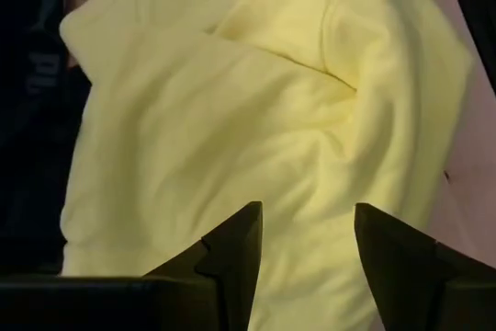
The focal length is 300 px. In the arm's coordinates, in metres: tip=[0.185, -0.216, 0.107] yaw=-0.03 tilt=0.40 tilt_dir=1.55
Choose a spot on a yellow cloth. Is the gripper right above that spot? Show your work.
Yellow cloth: pixel (274, 101)
Going straight down, the gripper lands at: (300, 207)
Offset right in the image ≈ -0.015 m
Offset up in the image ≈ 0.062 m
Image right, in the arm's axes = (cos(yaw), sin(yaw)) = (cos(-0.03), sin(-0.03)) = (1.000, -0.030)
Image up, in the arm's axes = (-sin(yaw), cos(yaw)) = (0.030, 1.000)
Move = offset right × image right + offset up × image up = -0.015 × (1.000, -0.030) + 0.062 × (0.030, 1.000) = (-0.013, 0.062) m
New position = tip + move = (0.185, -0.216) + (-0.013, 0.062) = (0.172, -0.154) m
Distance to move = √((-0.013)² + 0.062²) = 0.063 m
Lined up (within 0.02 m)? 0.063 ≥ 0.02, so no
